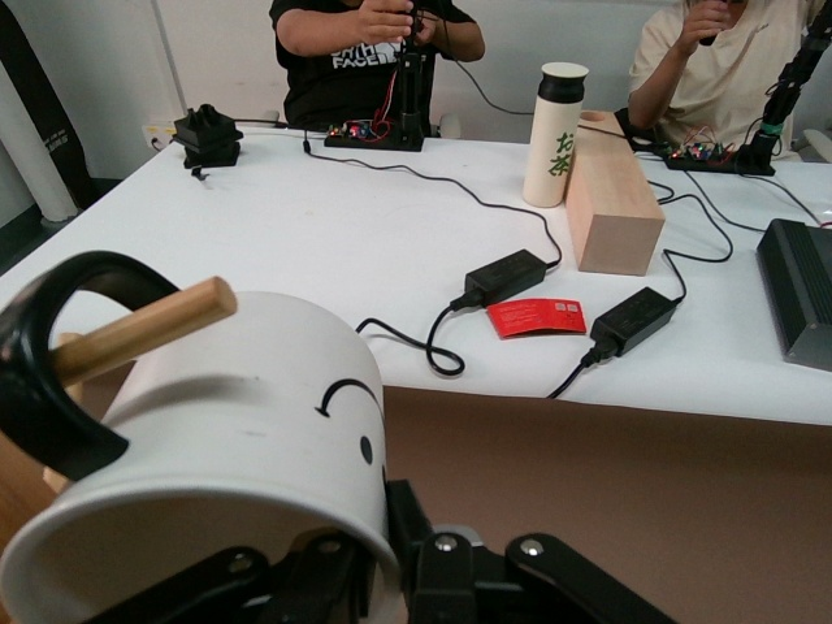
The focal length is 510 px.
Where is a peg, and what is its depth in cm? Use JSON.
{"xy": [143, 332], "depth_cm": 11.7}
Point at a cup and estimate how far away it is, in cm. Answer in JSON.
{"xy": [222, 429], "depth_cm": 11.3}
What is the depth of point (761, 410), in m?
0.53
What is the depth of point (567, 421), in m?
0.50
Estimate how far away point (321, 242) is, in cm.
74.5
